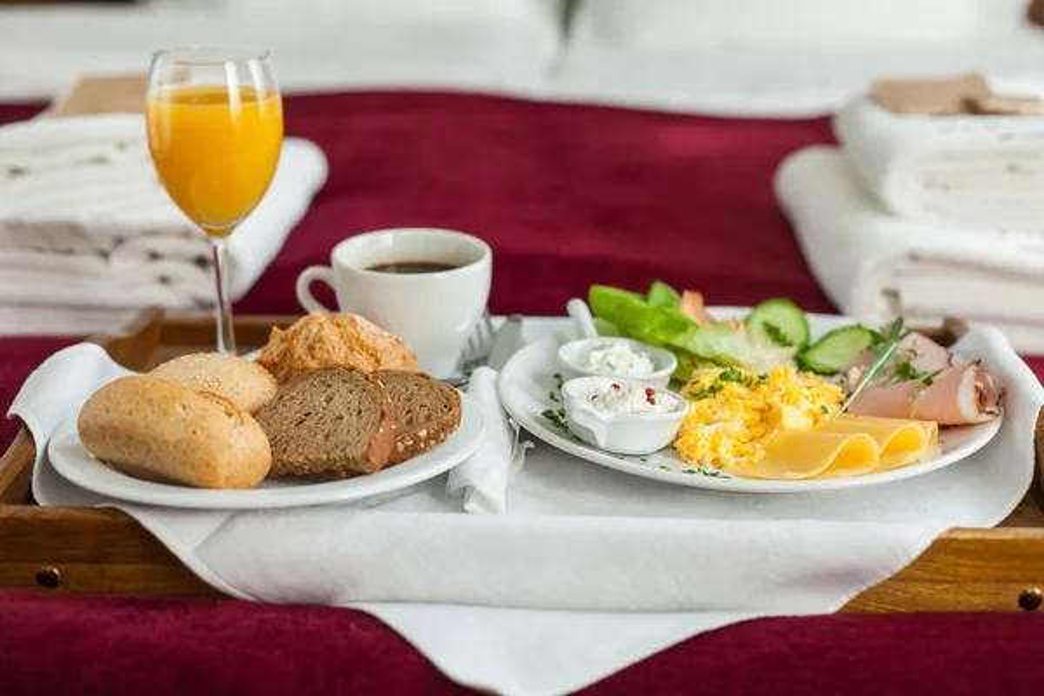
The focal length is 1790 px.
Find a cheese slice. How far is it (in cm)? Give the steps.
Location: (843, 449)
Edge pixels: (728, 468), (938, 434)
Size in the image = sqrt((938 - 728)**2 + (468 - 434)**2) = 213 px
Real size ~ 10.6 cm
Depth = focal length * real size / size in the image = 1790 * 10.6 / 213 = 89.1 cm
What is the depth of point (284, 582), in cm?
83.5
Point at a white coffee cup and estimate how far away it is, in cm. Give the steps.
Location: (411, 294)
Edge pixels: (307, 268), (484, 307)
Size in the image = sqrt((484 - 307)**2 + (307 - 268)**2) = 181 px
Real size ~ 10.5 cm
Depth = focal length * real size / size in the image = 1790 * 10.5 / 181 = 103.8 cm
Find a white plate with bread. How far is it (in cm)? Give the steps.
Location: (270, 427)
Edge pixels: (47, 451), (479, 406)
Size in the image = sqrt((479 - 47)**2 + (451 - 406)**2) = 434 px
Real size ~ 21.1 cm
Depth = focal length * real size / size in the image = 1790 * 21.1 / 434 = 87.0 cm
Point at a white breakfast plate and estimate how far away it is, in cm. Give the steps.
Location: (669, 465)
Edge pixels: (501, 402), (985, 444)
Size in the image = sqrt((985 - 501)**2 + (444 - 402)**2) = 486 px
Real size ~ 26.1 cm
Depth = focal length * real size / size in the image = 1790 * 26.1 / 486 = 96.1 cm
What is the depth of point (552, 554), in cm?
82.9
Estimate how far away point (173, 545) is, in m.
0.832
